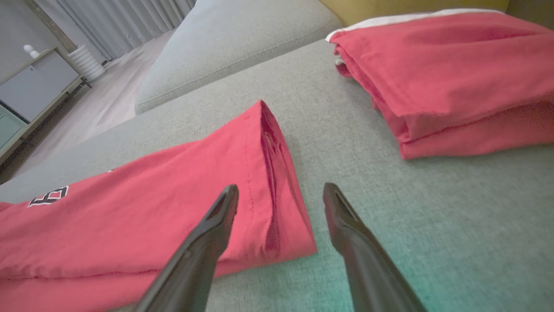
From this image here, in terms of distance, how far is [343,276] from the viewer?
11.0 centimetres

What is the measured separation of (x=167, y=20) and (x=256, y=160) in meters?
3.790

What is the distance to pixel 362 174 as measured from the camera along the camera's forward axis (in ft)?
0.459

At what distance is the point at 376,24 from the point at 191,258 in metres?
0.230

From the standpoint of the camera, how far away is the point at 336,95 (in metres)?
0.196

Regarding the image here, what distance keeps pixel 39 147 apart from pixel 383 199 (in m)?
2.611

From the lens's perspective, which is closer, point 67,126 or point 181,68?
point 181,68

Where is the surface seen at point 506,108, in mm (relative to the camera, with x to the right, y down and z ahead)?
(120, -34, 106)

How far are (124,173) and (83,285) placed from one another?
0.287ft

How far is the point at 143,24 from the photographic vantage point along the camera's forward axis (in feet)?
9.487

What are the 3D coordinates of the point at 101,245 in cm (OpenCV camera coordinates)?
(-12.9, 5.4, 15.3)

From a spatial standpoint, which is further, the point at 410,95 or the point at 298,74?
the point at 298,74

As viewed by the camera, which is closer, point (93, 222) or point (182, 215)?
point (182, 215)

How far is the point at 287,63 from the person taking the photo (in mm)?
283

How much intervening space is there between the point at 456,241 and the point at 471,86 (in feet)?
0.274

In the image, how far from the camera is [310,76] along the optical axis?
0.772ft

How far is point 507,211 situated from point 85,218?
0.935 ft

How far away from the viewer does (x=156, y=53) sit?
7.565 feet

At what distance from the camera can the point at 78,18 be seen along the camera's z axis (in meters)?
2.707

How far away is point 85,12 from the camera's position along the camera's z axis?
2.672 m

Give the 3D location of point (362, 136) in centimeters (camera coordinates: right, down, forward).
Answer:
(6.4, -2.8, 15.8)

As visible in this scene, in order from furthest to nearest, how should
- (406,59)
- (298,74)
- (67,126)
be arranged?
(67,126) → (298,74) → (406,59)

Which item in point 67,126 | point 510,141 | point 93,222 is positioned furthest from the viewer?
point 67,126
